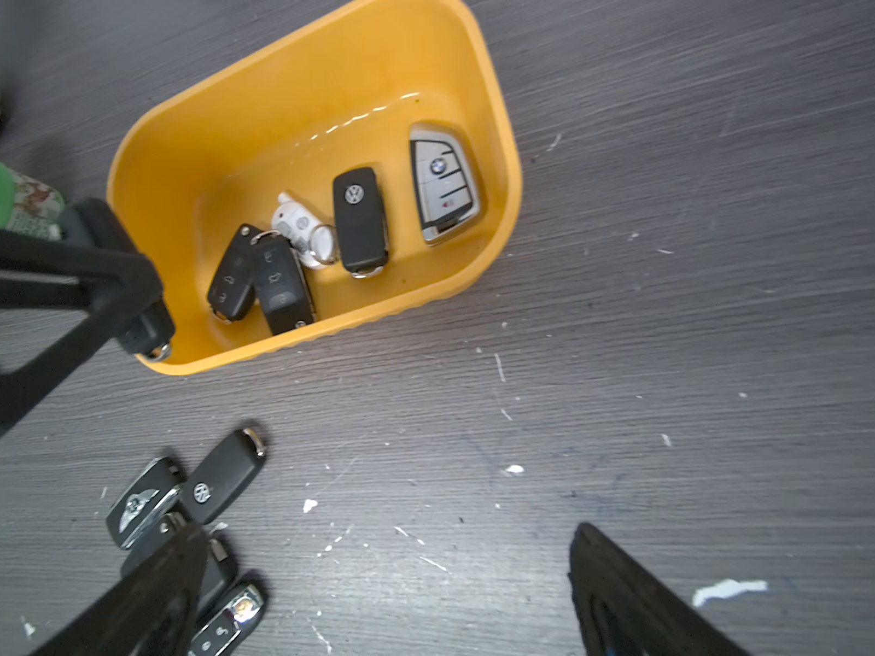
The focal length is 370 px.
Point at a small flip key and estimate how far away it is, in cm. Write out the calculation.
Location: (281, 288)
Edge pixels: (254, 289), (302, 273)
Span in pixels = √((302 − 254)² + (289 − 273)²) = 51 px
Physical span ≈ 3.4 cm
Distance = focal length × physical span ÷ span in pixels = 370 × 3.4 ÷ 51 = 24.7 cm
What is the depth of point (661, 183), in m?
0.21
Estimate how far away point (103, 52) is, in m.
0.36
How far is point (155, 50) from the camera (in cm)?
34.1
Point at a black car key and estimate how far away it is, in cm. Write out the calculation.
Location: (230, 466)
Edge pixels: (186, 514), (258, 437)
Span in pixels = √((258 − 186)² + (514 − 437)²) = 105 px
Physical span ≈ 7.0 cm
Distance = focal length × physical span ÷ span in pixels = 370 × 7.0 ÷ 105 = 24.7 cm
